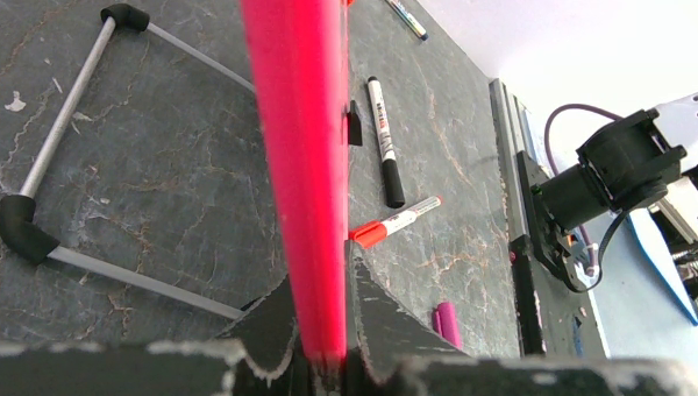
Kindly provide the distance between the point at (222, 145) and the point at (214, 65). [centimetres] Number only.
6.0

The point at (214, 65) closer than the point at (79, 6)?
No.

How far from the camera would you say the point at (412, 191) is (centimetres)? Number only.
40.5

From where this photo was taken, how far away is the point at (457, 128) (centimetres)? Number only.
56.1

